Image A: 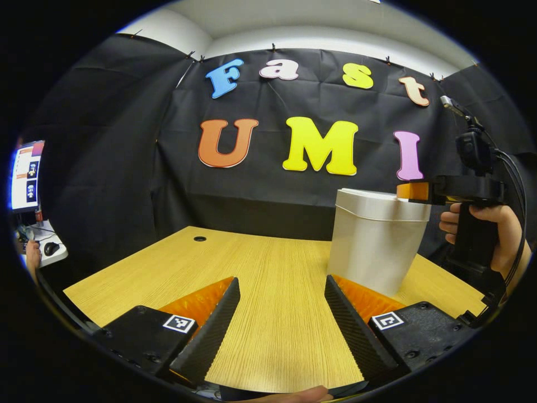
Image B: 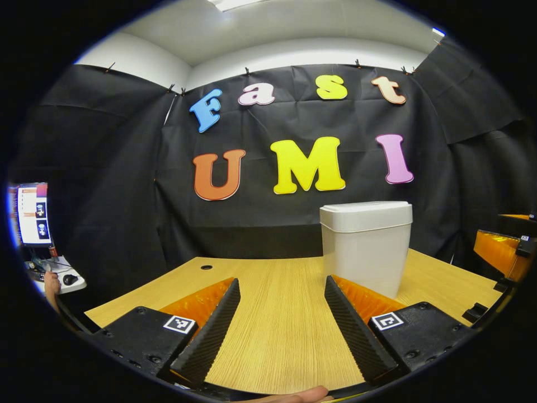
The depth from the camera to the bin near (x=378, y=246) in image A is 27.7 cm.
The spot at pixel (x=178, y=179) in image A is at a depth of 82.6 cm.
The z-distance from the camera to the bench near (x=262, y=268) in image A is 48.1 cm.
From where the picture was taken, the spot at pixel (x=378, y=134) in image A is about 74.4 cm away.
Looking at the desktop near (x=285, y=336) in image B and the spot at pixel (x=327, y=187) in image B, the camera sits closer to the desktop near (x=285, y=336) in image B.
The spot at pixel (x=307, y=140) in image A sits 77.1 cm from the camera.
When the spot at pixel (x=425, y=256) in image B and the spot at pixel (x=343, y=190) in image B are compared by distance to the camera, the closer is the spot at pixel (x=425, y=256) in image B.
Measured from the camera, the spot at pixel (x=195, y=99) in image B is 95.8 cm away.
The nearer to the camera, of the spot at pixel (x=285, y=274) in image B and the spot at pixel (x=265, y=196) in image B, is the spot at pixel (x=285, y=274) in image B.
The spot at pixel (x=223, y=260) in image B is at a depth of 78.1 cm.
